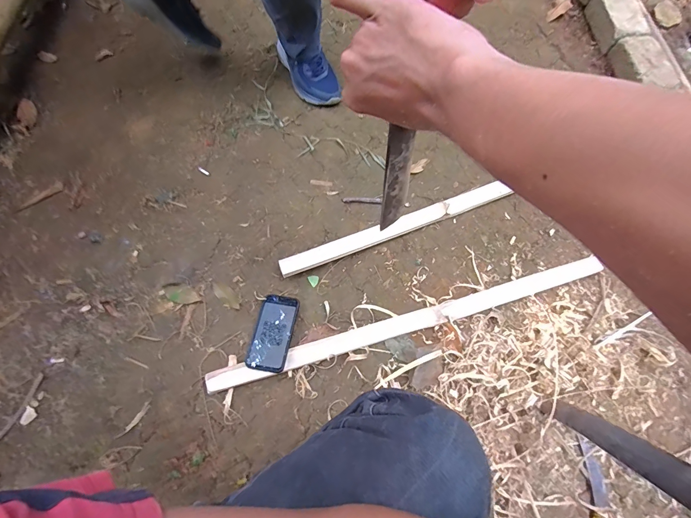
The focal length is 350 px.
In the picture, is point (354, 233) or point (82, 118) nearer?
point (354, 233)

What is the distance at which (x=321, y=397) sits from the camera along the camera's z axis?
0.709 m

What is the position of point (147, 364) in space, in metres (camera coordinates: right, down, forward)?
(-0.404, 0.216, 0.719)

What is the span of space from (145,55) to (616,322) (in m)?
1.454

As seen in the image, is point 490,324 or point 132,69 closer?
point 490,324

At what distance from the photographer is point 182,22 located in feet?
3.277

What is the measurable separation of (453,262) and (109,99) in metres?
1.070

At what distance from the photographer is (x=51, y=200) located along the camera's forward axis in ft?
2.855

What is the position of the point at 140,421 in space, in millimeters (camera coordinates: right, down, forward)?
(-399, 315, 683)

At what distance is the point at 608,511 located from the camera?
0.614 metres

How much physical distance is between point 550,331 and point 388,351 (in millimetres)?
337

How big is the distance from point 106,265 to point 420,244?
2.378 ft

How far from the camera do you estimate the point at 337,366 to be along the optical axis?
2.381 ft

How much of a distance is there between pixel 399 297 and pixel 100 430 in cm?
65.0

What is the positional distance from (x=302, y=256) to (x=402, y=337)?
0.284 m

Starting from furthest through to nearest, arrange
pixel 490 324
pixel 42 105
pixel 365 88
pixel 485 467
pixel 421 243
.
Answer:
pixel 42 105, pixel 421 243, pixel 490 324, pixel 485 467, pixel 365 88

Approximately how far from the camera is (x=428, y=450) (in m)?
0.305

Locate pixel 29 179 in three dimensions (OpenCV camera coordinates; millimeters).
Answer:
(-796, -201, 888)

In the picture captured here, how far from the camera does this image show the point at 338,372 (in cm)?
72.2

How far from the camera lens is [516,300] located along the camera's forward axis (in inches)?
30.82

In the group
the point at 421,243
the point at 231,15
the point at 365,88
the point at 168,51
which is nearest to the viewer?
the point at 365,88

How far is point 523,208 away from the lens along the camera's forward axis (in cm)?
88.9

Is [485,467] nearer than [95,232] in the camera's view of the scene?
Yes
